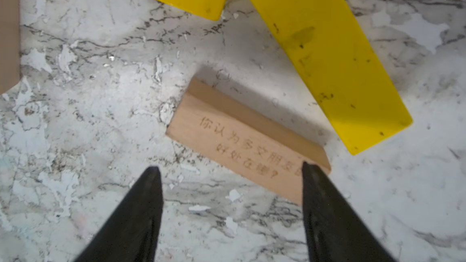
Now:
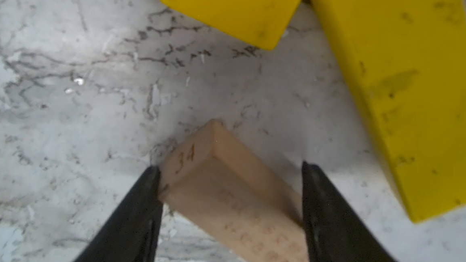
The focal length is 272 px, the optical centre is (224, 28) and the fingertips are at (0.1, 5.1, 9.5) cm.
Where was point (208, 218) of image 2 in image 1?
[202, 144]
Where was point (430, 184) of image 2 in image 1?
[352, 117]
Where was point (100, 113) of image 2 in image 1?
[125, 80]
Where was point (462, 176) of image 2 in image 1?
[378, 110]
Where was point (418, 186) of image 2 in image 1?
[343, 118]
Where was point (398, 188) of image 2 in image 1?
[330, 122]
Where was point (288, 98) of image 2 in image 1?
[247, 63]
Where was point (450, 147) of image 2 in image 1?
[358, 85]
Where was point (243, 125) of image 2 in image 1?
[219, 85]
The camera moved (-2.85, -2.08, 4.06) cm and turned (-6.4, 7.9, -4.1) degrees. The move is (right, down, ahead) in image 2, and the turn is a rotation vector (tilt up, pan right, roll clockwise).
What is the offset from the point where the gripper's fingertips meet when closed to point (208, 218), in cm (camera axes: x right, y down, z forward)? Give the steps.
In image 1: (202, 144)
Lens distortion: small
Without the rotation = (202, 144) rotated by (6.4, -7.9, 4.1) degrees = (158, 109)
Parallax in y = 109 - 218 = -109 px
Pixels from centre = 109 - 28 = 81 px
Depth = (focal length * move down - pixels from centre * move ahead) / parallax = (272 * (-2.08) - 81 * 4.06) / (-109) = (-565.76 - 328.86) / (-109) = -894.62 / (-109) = 8.2 cm
Right of the camera: about -0.5 cm
Down from the camera: about 5.3 cm
Offset = (right, down, depth) - fingertips = (-0.5, 5.3, 8.2) - (0.1, 5.1, 9.5) = (-0.6, 0.2, -1.3) cm
Between the fingers? yes
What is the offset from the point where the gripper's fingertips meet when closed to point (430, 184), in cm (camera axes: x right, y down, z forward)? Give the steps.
In image 1: (352, 117)
Lens distortion: small
Without the rotation = (352, 117) rotated by (6.4, -7.9, 4.1) degrees = (301, 88)
Parallax in x = 301 - 430 = -129 px
Pixels from centre = 301 - 224 = 77 px
Depth = (focal length * move right - pixels from centre * move ahead) / parallax = (272 * (-2.85) - 77 * 4.06) / (-129) = (-775.2 - 312.62) / (-129) = -1087.82 / (-129) = 8.4 cm
Right of the camera: about 6.4 cm
Down from the camera: about 4.5 cm
Offset = (right, down, depth) - fingertips = (6.4, 4.5, 8.4) - (0.1, 5.1, 9.5) = (6.3, -0.6, -1.1) cm
Between the fingers? no
